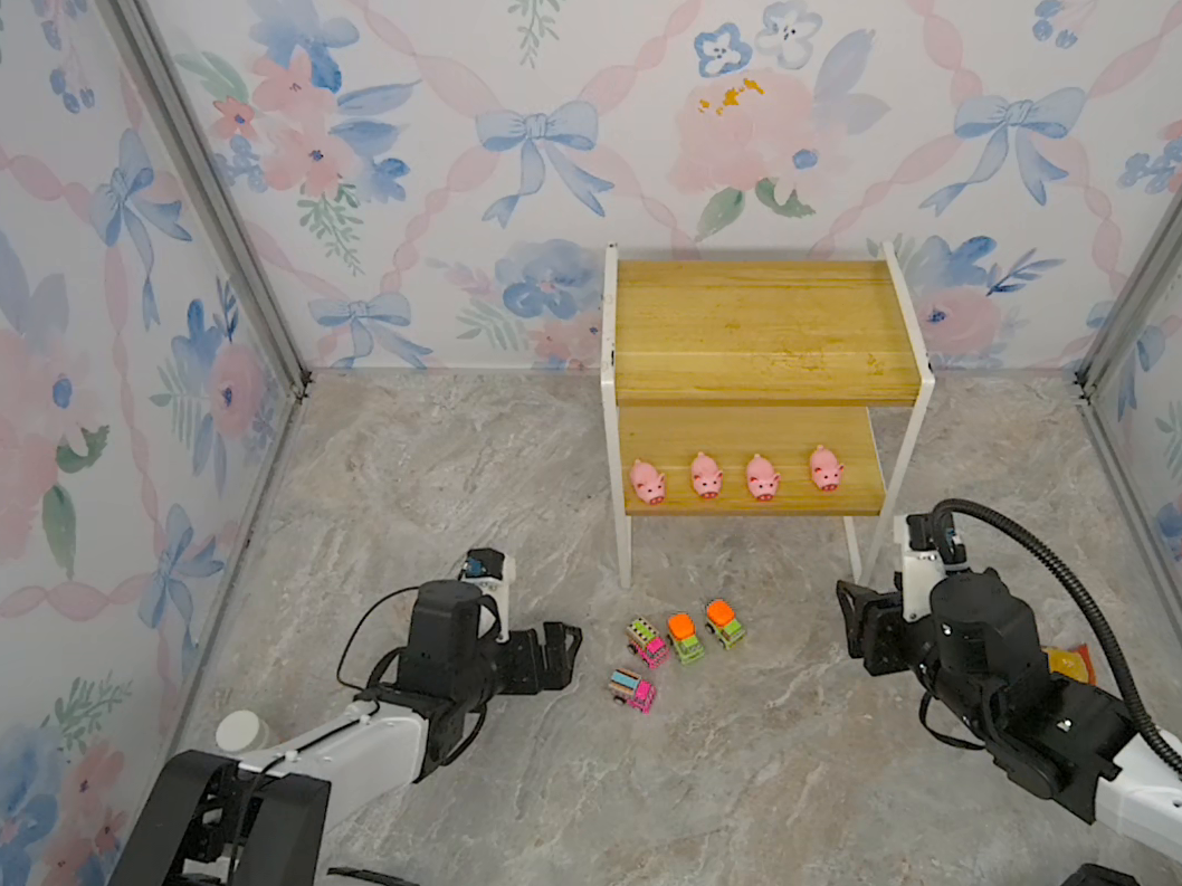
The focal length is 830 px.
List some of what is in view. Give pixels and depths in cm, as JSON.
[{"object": "orange yellow toy truck", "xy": [721, 622], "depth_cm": 94.6}, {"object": "white wood two-tier shelf", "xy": [732, 387], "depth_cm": 76.2}, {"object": "pink green toy truck", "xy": [645, 641], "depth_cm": 93.0}, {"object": "orange green toy truck", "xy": [682, 632], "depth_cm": 93.6}]
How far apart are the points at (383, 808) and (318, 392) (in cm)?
62.3
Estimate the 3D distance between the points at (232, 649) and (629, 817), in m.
0.495
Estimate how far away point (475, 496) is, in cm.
109.4
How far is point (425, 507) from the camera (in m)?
1.080
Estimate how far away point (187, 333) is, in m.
0.998
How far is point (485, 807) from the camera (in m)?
0.851
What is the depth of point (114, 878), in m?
0.439
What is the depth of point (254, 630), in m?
0.975
